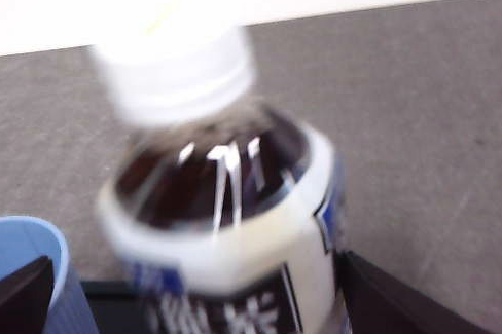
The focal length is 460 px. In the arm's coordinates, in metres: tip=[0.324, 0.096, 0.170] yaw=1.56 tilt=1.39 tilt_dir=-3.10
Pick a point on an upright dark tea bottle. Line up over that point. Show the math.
Upright dark tea bottle: pixel (219, 222)
Going straight down, the gripper lands at: (200, 269)
Error right in the image ~ 0.011 m
Error up in the image ~ -0.016 m (measured in the arm's xy plane; from this camera angle, the point appears above the landing spot)
Image right, in the arm's axes = (cos(yaw), sin(yaw)) = (cos(1.56), sin(1.56)) = (0.011, 1.000)
Image up, in the arm's axes = (-sin(yaw), cos(yaw)) = (-1.000, 0.011)
Move = error right * image right + error up * image up = 0.011 * (0.011, 1.000) + (-0.016) * (-1.000, 0.011) = (0.016, 0.011) m
Target = tip + move = (0.324, 0.096) + (0.016, 0.011) = (0.340, 0.107) m
Length of the move = sqrt(0.016**2 + 0.011**2) = 0.019 m
Lined up before moving (within 0.02 m)? 0.019 < 0.02, so yes
